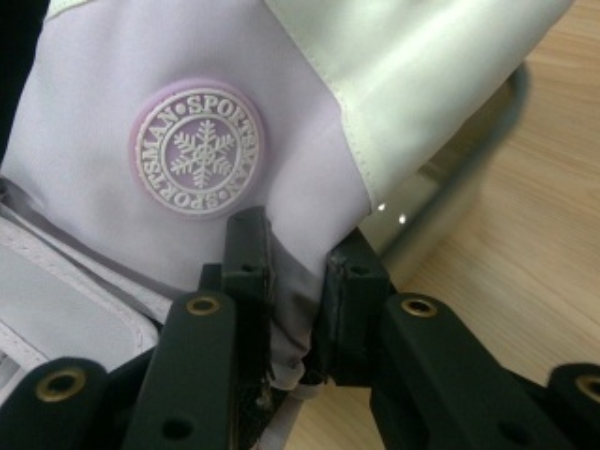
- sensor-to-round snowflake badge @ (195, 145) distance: 8.5 cm
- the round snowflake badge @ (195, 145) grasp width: 2.6 cm
